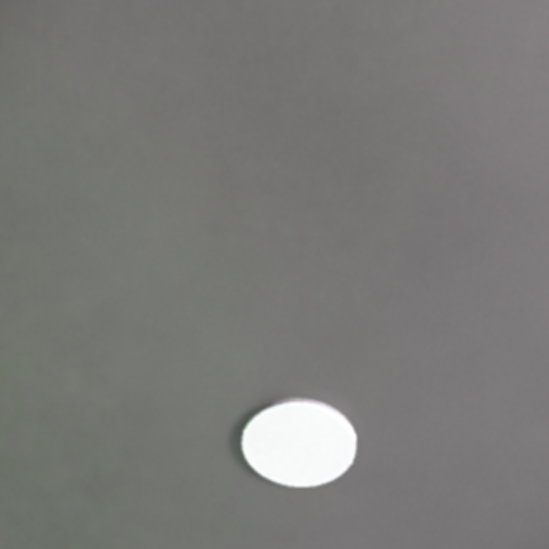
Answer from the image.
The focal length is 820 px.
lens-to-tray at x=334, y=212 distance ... 15 cm
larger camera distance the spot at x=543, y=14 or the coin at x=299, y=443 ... the coin at x=299, y=443
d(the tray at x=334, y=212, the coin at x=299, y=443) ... 6 cm
